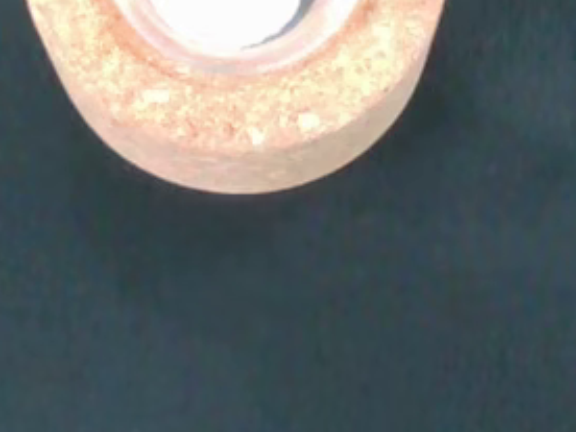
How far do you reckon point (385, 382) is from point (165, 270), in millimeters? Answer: That's roughly 49 millimeters.
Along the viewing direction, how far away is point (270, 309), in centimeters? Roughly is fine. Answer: About 25 centimeters.
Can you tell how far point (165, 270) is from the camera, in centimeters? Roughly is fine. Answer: 25 centimeters or so.
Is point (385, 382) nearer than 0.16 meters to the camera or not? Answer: No.
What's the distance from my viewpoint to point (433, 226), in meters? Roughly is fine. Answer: About 0.26 meters from the camera.
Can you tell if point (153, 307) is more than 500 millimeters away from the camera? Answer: No.
